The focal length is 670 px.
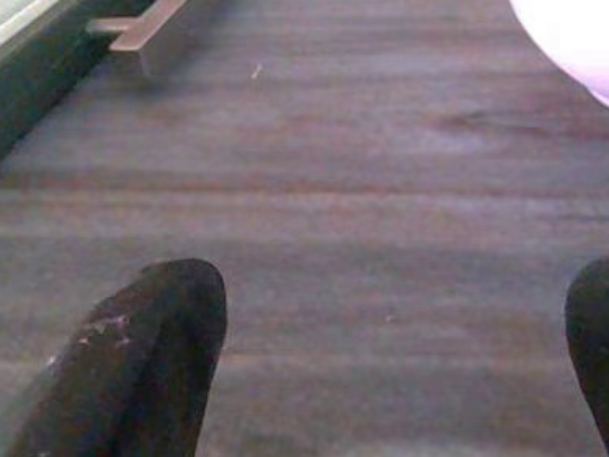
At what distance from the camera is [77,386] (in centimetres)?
6.7

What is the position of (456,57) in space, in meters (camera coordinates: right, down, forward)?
(0.052, -0.059, 0.228)

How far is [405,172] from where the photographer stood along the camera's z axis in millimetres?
180

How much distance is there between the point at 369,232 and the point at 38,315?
0.258 feet

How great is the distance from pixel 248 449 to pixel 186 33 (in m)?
0.171

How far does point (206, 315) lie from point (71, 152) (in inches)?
4.88

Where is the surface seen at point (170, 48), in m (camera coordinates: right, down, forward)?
(-0.046, -0.062, 0.235)

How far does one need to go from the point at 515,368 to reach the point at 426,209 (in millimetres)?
52

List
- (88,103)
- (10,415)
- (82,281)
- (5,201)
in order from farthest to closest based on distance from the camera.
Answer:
(88,103) > (5,201) > (82,281) > (10,415)

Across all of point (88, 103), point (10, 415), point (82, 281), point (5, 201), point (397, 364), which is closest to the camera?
point (10, 415)

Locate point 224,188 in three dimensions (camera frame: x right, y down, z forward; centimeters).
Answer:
(-2.2, -1.1, 18.3)

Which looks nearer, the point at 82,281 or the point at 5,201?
the point at 82,281

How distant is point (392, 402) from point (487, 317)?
0.030 m

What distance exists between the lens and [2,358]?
0.473ft

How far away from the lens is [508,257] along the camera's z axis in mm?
152

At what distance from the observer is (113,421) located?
0.209ft

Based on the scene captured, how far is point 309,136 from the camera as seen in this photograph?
0.198 meters

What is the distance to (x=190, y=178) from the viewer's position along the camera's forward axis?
187 mm

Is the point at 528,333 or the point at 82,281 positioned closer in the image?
the point at 528,333

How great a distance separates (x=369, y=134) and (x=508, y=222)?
0.177 feet

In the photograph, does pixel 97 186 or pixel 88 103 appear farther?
pixel 88 103

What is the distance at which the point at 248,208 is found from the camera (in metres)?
0.175

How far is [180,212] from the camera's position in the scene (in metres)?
0.176
